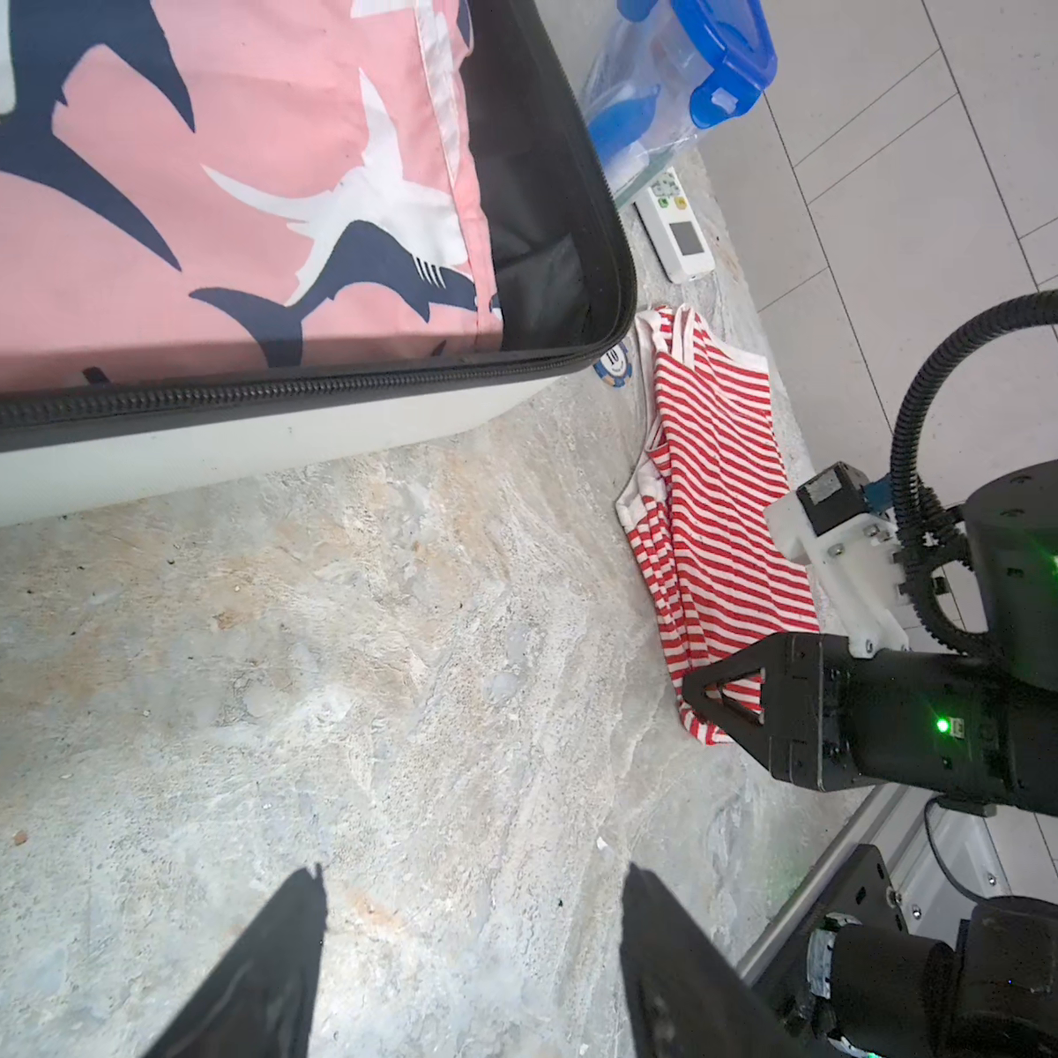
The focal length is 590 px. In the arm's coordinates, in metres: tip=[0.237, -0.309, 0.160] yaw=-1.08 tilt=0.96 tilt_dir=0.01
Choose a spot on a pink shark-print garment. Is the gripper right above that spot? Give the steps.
Pink shark-print garment: at (22, 183)
Where the gripper would land: (233, 842)
Gap right in the picture ≈ -0.092 m
Gap up in the picture ≈ 0.155 m
Picture right, in the arm's axes = (cos(yaw), sin(yaw)) = (cos(-1.08), sin(-1.08)) = (0.471, -0.882)
Picture up, in the arm's axes = (-sin(yaw), cos(yaw)) = (0.882, 0.471)
Move = gap right · picture right + gap up · picture up = -0.092 · (0.471, -0.882) + 0.155 · (0.882, 0.471) = (0.093, 0.154) m
Goal = tip + move = (0.237, -0.309) + (0.093, 0.154) = (0.330, -0.155) m
Distance to move = √(0.093² + 0.154²) = 0.180 m
Lined up (within 0.02 m)? 0.180 ≥ 0.02, so no
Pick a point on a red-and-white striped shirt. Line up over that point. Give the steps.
Red-and-white striped shirt: at (710, 477)
Where the gripper would land: (233, 842)
Gap right in the picture ≈ 0.300 m
Gap up in the picture ≈ 0.213 m
Picture right, in the arm's axes = (cos(yaw), sin(yaw)) = (cos(-1.08), sin(-1.08)) = (0.471, -0.882)
Picture up, in the arm's axes = (-sin(yaw), cos(yaw)) = (0.882, 0.471)
Move = gap right · picture right + gap up · picture up = 0.300 · (0.471, -0.882) + 0.213 · (0.882, 0.471) = (0.329, -0.164) m
Goal = tip + move = (0.237, -0.309) + (0.329, -0.164) = (0.566, -0.473) m
Distance to move = √(0.329² + (-0.164)²) = 0.368 m
Lined up already (within 0.02 m)? 0.368 ≥ 0.02, so no
